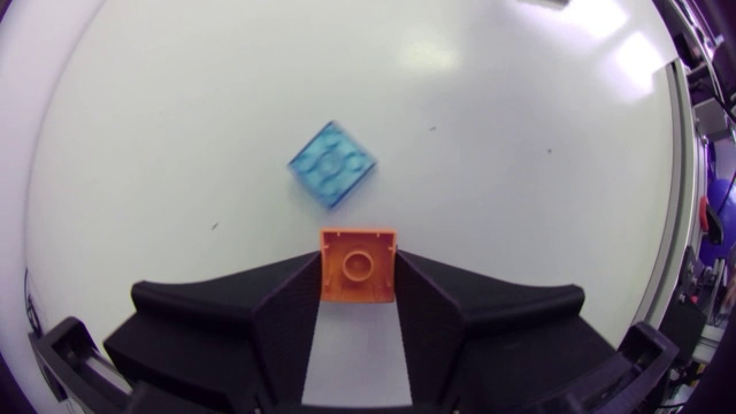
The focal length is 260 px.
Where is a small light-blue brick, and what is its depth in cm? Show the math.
Position in the image: (331, 163)
Edges: (306, 190), (354, 141)
Span in the image = √((354 − 306)² + (190 − 141)²) = 69 px
Real span ≈ 3.3 cm
Depth = focal length × real span ÷ span in the image = 260 × 3.3 ÷ 69 = 12.4 cm
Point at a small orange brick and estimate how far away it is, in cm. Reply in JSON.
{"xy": [358, 263], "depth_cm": 10.9}
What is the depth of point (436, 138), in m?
0.138
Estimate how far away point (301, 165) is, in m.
0.121
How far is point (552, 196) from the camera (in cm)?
13.0
